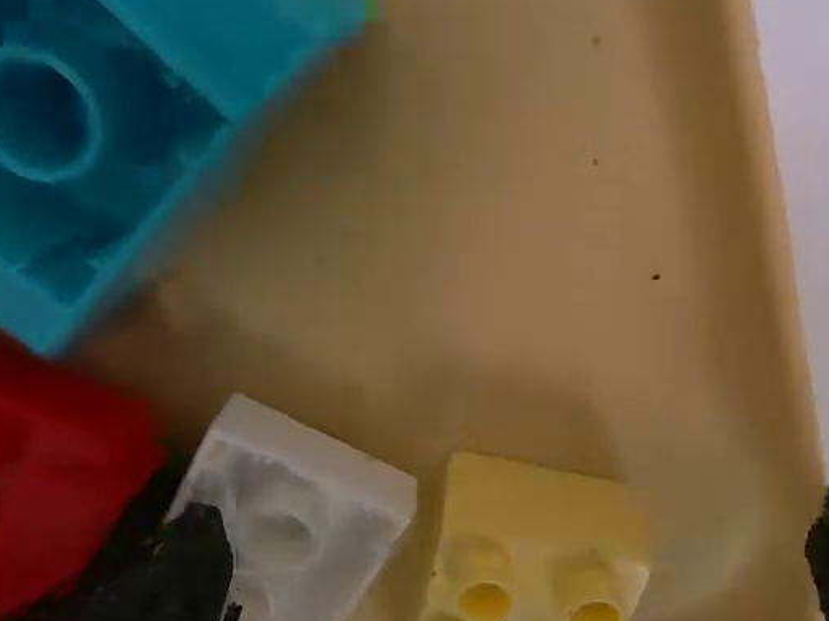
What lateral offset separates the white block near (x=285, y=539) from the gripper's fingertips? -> Left 3.4 cm.
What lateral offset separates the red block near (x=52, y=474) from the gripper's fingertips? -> Left 6.3 cm.
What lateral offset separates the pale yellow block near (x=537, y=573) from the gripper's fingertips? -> Right 0.4 cm.
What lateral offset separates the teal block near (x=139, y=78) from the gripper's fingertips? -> Left 4.0 cm.
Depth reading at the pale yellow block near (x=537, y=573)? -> 9.6 cm.
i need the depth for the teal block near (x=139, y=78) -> 6.7 cm.
